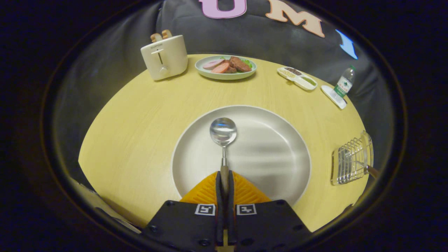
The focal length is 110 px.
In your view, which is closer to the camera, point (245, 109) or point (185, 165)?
point (185, 165)

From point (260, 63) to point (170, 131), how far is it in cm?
51.1

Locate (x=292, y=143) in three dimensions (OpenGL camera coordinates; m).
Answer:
(0.121, -0.027, -0.184)

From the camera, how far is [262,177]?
0.163 metres

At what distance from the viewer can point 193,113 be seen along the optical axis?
0.244m

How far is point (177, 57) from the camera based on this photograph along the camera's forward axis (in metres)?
0.274

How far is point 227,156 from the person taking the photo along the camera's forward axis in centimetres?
18.2

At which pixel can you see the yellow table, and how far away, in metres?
[140,115], 0.242 metres

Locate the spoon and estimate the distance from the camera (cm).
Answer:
(224,140), 18.8 cm

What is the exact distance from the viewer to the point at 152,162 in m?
0.176

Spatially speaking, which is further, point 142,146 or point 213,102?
point 213,102

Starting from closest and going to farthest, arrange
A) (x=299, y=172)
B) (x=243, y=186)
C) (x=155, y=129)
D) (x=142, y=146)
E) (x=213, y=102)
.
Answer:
1. (x=243, y=186)
2. (x=299, y=172)
3. (x=142, y=146)
4. (x=155, y=129)
5. (x=213, y=102)

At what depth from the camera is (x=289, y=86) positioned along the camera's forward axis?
1.051 feet

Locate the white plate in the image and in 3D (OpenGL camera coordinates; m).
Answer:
(273, 153), at (0.082, -0.046, -0.184)

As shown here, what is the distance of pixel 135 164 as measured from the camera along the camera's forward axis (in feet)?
0.556

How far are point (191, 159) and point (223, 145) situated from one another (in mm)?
58

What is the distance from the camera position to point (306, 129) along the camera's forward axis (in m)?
0.225

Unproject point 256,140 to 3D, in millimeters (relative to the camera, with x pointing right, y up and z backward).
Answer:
(53, -20, -199)

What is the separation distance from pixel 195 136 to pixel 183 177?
0.264 ft

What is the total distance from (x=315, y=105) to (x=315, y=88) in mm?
147
